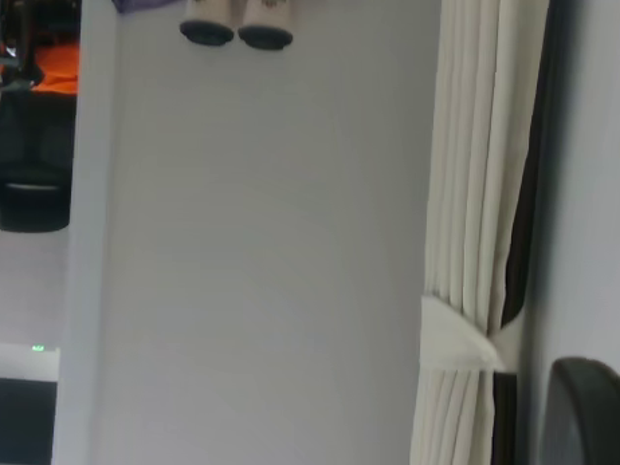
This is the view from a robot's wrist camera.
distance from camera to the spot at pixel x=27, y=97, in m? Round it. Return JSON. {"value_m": 3.52}
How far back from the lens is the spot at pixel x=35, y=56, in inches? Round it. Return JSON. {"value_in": 137}
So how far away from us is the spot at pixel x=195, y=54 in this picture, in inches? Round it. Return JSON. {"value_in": 61}
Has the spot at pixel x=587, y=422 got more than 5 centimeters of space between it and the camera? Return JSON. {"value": true}
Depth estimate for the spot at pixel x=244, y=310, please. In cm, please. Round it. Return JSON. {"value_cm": 159}
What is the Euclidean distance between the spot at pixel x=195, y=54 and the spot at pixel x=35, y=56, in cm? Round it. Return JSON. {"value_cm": 218}
